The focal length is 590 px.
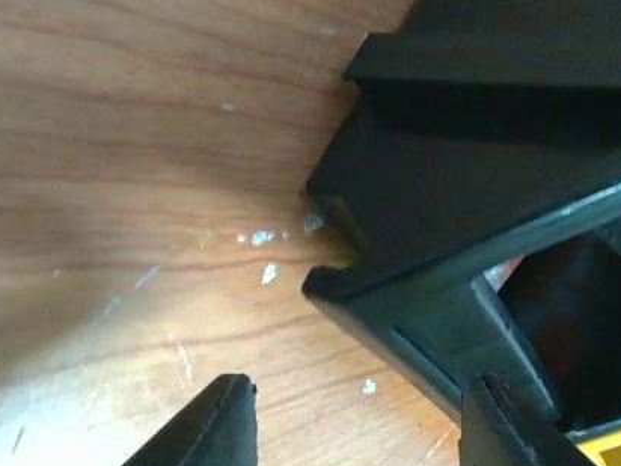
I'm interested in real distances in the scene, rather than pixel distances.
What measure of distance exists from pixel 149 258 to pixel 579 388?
135 millimetres

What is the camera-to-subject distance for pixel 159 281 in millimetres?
111

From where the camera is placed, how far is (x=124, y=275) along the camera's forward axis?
105 millimetres

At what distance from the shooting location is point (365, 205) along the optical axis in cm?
11.8

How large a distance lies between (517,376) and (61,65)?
0.392 ft

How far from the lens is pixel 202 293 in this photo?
4.70 inches

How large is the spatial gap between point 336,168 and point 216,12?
4.2 centimetres

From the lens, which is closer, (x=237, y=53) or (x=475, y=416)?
(x=475, y=416)

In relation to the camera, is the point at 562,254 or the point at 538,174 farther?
the point at 562,254

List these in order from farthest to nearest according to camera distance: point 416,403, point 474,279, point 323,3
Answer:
point 416,403, point 323,3, point 474,279

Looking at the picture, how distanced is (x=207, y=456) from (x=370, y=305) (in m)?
0.038

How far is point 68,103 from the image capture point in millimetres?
92

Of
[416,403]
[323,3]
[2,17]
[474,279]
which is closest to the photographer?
[2,17]

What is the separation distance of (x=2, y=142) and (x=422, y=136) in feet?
0.249

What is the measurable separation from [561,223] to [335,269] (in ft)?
0.125

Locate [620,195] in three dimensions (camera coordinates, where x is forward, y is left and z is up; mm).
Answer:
(86, -47, 6)

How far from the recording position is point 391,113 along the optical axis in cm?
13.0

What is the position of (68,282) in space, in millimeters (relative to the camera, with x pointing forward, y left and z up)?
(98, 39, -8)

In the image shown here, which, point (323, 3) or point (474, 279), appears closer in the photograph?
point (474, 279)

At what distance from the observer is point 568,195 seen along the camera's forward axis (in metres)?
0.087

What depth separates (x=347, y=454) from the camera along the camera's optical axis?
0.170 meters

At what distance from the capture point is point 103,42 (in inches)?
3.69

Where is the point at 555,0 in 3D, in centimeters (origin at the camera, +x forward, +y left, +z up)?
(11.6, -5.1, 4.8)
